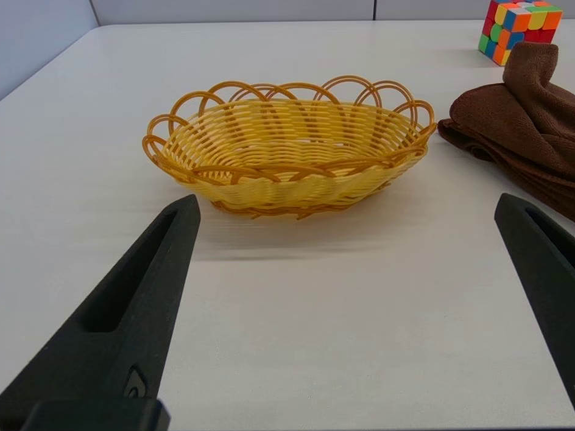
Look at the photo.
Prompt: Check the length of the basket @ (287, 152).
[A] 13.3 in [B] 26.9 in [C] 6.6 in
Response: [C]

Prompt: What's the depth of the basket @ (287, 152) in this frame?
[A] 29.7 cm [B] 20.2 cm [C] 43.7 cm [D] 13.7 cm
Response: [A]

